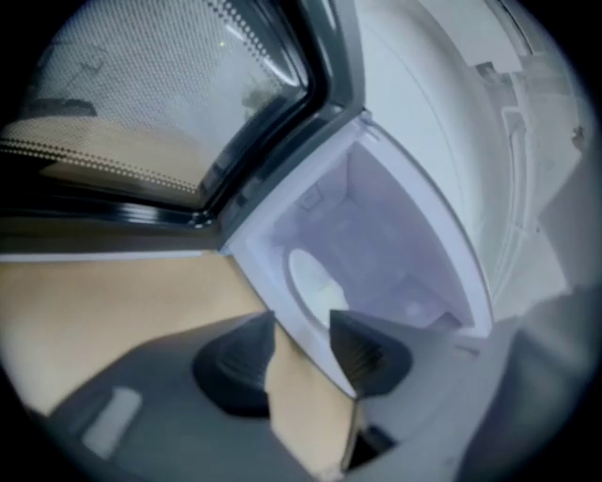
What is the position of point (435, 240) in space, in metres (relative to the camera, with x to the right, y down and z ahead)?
(0.142, 0.000, 0.120)

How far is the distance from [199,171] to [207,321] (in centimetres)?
13.2

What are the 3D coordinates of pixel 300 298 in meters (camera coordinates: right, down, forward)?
(-0.003, 0.070, 0.163)

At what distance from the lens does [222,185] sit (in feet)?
0.351

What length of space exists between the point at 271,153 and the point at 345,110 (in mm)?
78

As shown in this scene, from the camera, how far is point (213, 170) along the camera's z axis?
95mm

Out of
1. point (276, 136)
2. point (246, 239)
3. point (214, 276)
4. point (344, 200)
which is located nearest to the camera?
point (276, 136)

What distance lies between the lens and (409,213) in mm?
139

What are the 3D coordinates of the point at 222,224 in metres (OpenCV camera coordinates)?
(-0.081, -0.016, 0.132)

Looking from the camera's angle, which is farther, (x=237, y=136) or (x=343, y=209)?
(x=343, y=209)

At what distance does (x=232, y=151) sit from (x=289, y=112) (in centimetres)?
5.2

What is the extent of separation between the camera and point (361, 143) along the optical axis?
0.124 metres

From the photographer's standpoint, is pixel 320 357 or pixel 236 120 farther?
pixel 320 357

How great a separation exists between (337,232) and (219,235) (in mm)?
306

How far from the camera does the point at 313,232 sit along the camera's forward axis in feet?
1.306

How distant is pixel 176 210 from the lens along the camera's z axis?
0.095 meters

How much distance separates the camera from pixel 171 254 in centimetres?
10.9

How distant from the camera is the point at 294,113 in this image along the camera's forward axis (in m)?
0.087

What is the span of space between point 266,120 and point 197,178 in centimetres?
6.9

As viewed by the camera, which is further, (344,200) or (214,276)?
(344,200)

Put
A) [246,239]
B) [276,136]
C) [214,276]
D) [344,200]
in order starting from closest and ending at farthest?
[276,136] → [214,276] → [246,239] → [344,200]

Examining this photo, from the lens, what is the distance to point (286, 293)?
165mm

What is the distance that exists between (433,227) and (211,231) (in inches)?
8.75
